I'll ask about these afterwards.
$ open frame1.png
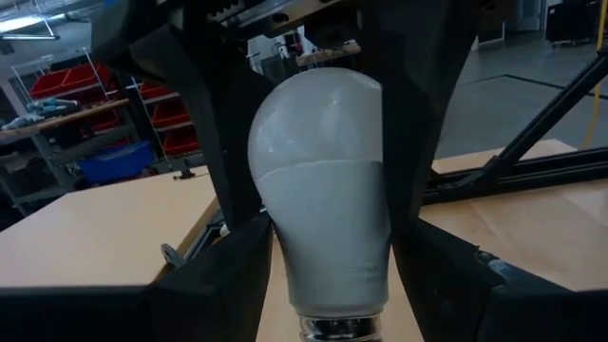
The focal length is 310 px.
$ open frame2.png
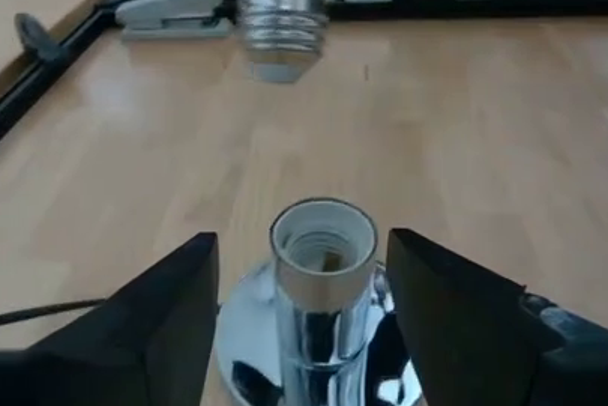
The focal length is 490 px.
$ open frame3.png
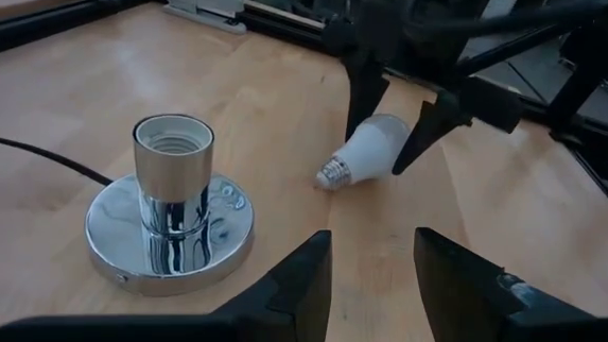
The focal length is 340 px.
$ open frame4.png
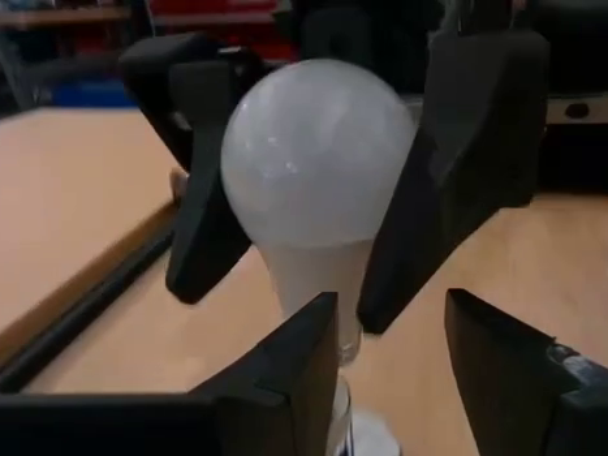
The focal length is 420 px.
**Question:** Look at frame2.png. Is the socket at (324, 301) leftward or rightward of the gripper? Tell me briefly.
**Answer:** Right, I think.

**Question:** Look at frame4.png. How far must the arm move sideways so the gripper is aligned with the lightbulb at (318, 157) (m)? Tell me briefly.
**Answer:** Should be 0.018 m to the left.

